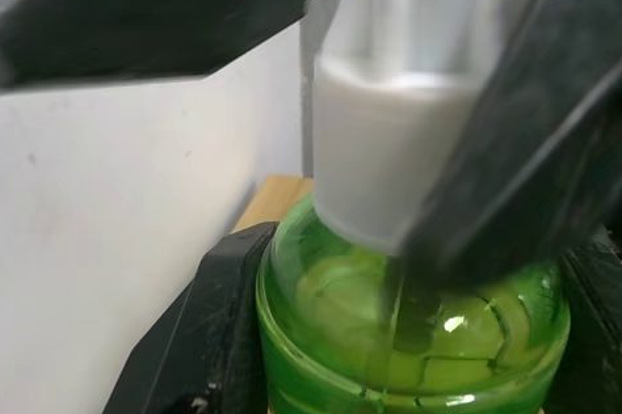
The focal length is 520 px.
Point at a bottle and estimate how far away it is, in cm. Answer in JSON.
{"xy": [411, 368], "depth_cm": 6.1}
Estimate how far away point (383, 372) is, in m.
0.061
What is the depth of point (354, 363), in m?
0.062
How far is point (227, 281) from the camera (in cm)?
7.0
